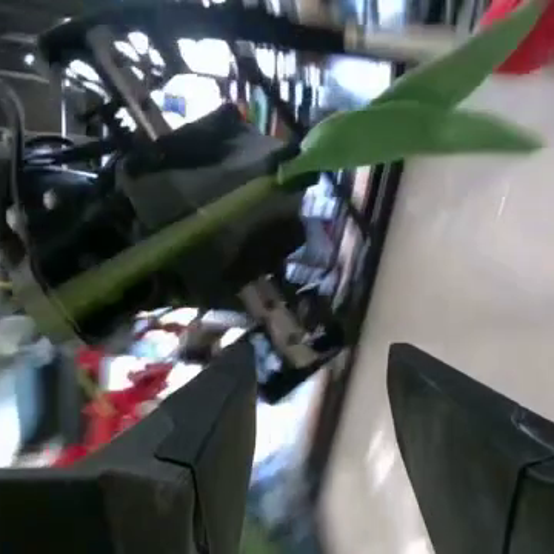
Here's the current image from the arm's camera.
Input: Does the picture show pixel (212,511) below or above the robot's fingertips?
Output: Pixel (212,511) appears below the robot's fingertips in the picture.
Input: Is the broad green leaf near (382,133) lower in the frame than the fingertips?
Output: No.
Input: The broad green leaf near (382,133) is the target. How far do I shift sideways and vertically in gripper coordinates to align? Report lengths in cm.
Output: The gripper should go 2.4 cm to the right and 4.6 cm up.
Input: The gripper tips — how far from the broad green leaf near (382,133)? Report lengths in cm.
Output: Around 8.6 cm, I'd say.
